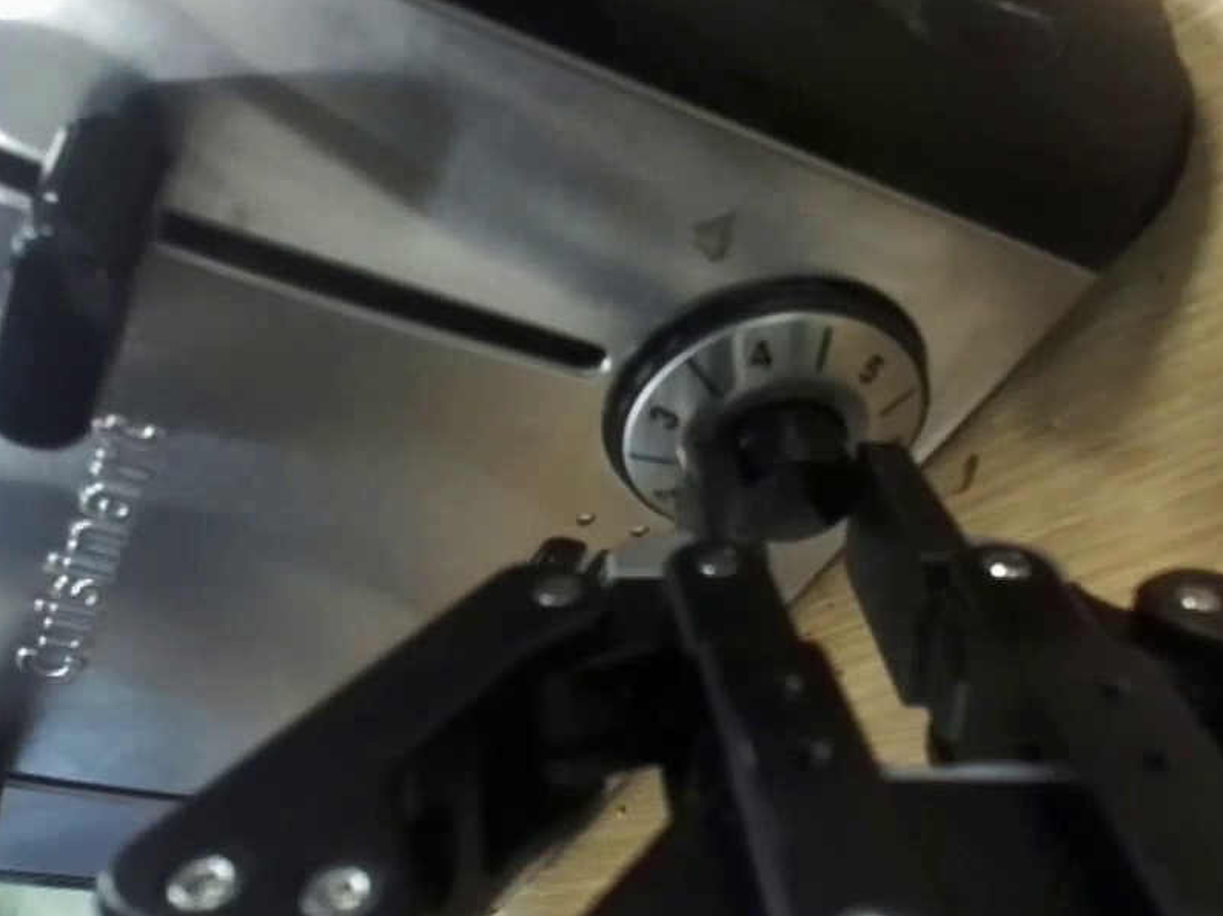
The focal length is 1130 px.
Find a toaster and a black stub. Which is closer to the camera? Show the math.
Toaster: at (425, 151), depth ≈ 13.4 cm
Black stub: at (90, 217), depth ≈ 11.3 cm
Comparison: 11.3 < 13.4
Closer to the camera: black stub
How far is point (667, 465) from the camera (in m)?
0.168
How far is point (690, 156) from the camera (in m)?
0.140
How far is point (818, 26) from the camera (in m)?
0.135
